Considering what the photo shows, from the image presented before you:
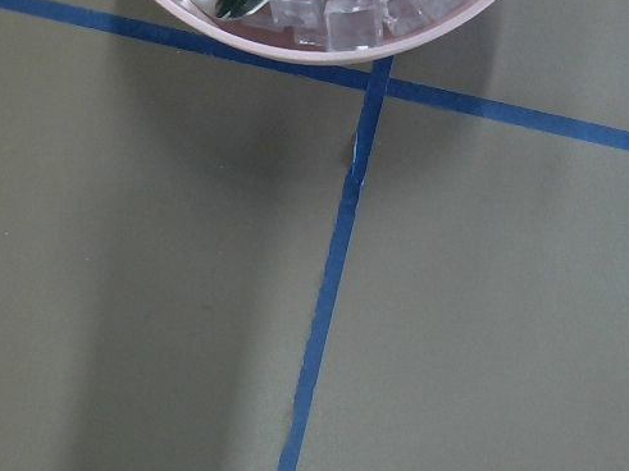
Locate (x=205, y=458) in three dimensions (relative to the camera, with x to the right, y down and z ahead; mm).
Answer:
(-60, 124, 333)

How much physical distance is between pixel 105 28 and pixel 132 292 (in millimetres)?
145

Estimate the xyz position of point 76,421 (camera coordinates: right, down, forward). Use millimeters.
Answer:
(-132, 104, 334)

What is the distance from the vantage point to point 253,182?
12.74 inches

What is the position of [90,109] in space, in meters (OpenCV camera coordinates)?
(-0.123, -0.069, 0.323)

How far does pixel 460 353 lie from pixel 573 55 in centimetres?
17.3

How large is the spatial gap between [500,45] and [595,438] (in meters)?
0.222

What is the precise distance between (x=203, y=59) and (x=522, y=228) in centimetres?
19.7

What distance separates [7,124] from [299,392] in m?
0.218

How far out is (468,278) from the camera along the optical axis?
1.063 feet

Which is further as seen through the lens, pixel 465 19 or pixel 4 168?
pixel 4 168

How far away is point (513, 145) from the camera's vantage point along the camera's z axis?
319 mm

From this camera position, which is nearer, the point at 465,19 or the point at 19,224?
the point at 465,19

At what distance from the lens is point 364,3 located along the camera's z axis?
0.880 ft

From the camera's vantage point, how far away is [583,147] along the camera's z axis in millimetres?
318

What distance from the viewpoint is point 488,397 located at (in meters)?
0.328

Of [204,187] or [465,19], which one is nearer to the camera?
[465,19]

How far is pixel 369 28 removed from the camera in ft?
0.874

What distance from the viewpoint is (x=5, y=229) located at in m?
0.328

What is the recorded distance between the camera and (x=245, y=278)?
0.327m

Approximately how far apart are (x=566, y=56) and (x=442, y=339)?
16.8cm
